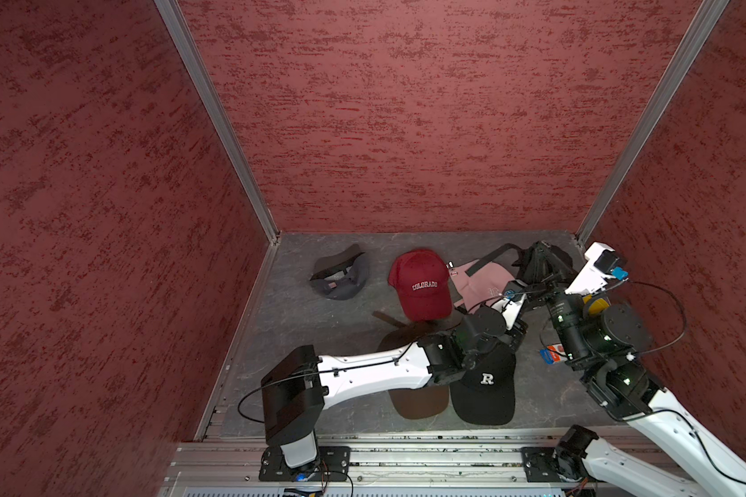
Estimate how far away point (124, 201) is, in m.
0.633
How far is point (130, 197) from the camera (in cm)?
63.9
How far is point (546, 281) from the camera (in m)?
0.565
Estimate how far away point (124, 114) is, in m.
0.630
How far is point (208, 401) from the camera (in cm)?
89.5
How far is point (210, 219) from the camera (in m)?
0.893
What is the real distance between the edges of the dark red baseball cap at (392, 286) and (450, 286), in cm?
19.0
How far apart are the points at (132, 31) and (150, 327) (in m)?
0.603
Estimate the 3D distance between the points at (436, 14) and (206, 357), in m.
1.028
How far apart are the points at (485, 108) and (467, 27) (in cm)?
20.1
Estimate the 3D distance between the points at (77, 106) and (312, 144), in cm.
51.7
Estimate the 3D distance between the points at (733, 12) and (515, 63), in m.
0.444
